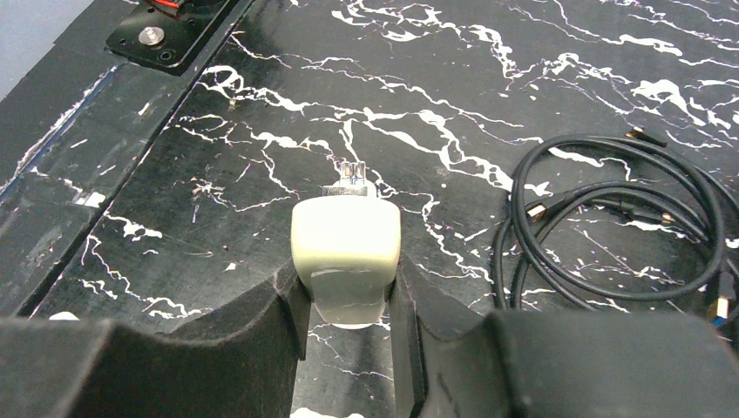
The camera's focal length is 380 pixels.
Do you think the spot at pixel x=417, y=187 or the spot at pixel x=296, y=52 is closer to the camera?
The spot at pixel x=417, y=187
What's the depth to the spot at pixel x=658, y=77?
Approximately 31.3 centimeters
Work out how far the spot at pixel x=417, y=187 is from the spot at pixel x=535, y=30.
Approximately 19.3 centimeters
